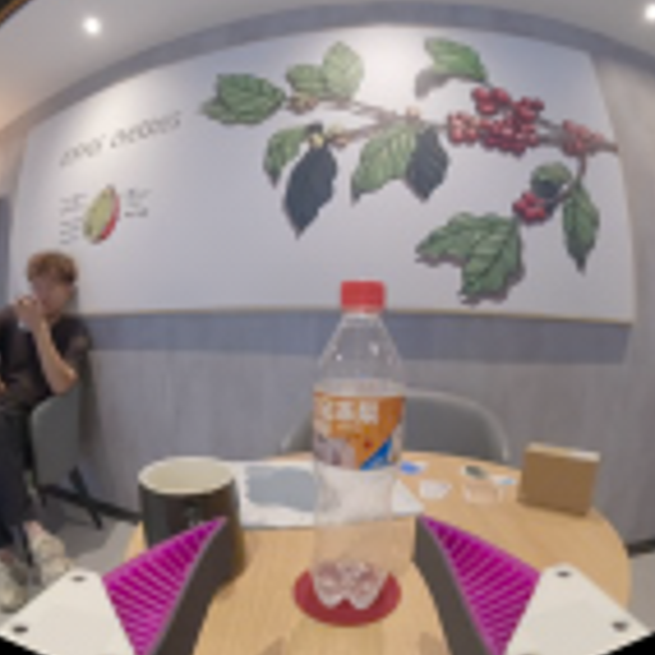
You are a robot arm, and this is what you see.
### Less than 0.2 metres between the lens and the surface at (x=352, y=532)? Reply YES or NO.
NO

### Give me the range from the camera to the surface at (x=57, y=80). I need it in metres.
1.64 metres

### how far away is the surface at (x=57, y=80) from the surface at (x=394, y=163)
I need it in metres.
2.10 metres

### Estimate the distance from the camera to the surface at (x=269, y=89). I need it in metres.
1.44 metres

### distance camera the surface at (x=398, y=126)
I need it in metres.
1.36 metres

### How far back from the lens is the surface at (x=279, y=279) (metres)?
1.47 metres

